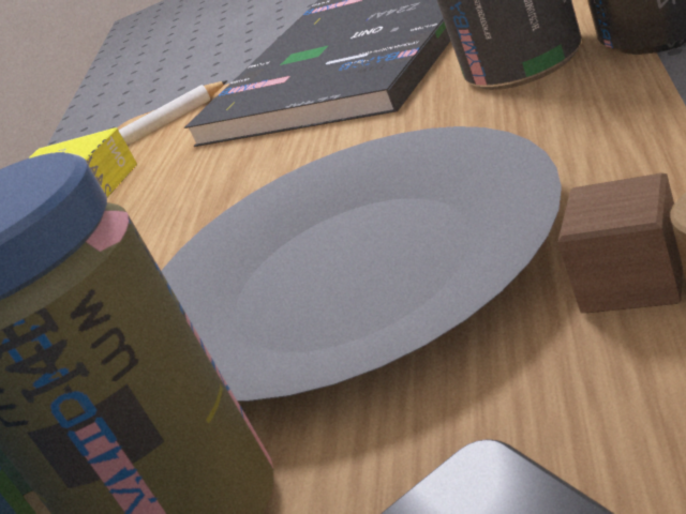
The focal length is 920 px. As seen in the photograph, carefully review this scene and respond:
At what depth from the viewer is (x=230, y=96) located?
61.1 centimetres

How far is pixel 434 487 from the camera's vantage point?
25.8cm

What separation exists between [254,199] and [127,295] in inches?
8.52

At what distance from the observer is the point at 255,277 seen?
1.347 ft

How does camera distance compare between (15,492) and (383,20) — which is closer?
(15,492)

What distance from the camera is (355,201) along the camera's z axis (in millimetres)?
432

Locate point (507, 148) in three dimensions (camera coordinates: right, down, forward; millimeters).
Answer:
(70, -46, 394)

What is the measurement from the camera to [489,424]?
282 mm

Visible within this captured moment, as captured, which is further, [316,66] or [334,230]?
[316,66]

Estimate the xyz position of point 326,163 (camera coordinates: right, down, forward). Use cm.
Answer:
(-0.8, -4.6, 45.5)

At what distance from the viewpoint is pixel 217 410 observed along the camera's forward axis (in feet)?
0.87

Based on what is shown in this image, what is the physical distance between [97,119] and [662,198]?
0.56 metres

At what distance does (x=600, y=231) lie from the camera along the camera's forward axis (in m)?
0.29

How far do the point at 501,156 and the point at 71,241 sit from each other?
8.53 inches

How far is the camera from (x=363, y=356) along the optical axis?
0.31m

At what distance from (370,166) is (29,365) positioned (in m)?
0.24

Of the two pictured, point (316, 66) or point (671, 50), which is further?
point (316, 66)
